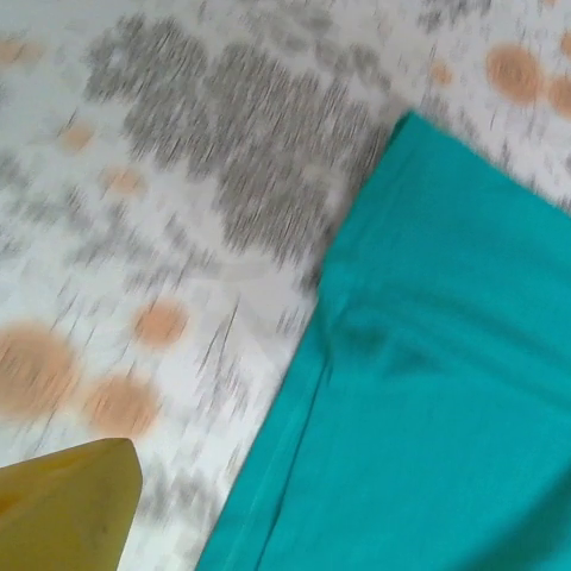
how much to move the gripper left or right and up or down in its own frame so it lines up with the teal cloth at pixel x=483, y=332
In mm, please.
right by 70 and down by 57
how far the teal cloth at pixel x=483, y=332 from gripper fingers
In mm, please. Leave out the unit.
166
